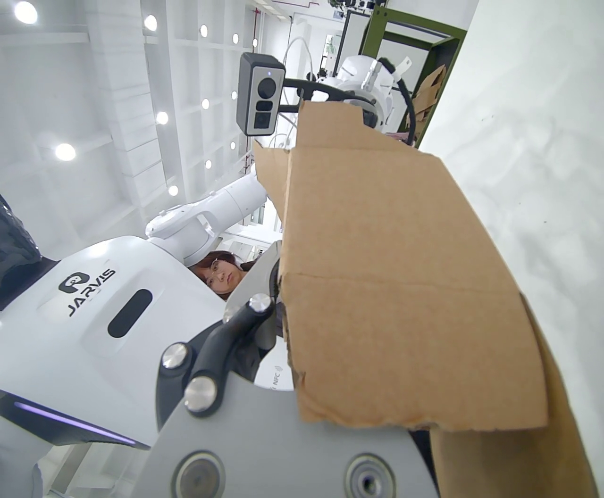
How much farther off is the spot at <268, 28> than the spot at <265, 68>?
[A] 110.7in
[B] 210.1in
B
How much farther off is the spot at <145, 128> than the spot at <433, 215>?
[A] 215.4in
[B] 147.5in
B
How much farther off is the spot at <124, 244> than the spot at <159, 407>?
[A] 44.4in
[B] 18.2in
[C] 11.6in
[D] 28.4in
C
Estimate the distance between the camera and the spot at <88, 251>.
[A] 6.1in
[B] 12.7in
B
